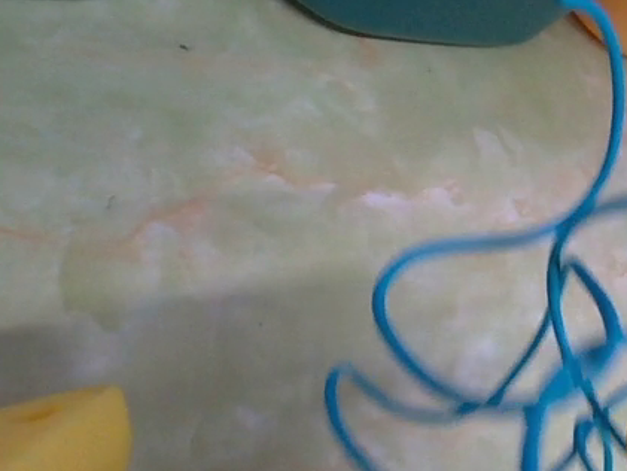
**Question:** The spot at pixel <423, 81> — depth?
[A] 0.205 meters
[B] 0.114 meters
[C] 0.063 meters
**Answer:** A

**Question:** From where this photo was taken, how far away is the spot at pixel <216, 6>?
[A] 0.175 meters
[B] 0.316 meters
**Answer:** A

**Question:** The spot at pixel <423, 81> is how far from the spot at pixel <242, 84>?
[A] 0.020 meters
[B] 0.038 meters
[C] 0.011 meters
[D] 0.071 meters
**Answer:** D

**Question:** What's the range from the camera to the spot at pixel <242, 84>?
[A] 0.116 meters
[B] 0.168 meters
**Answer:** B

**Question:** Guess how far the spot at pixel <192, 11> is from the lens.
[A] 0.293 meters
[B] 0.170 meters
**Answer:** B

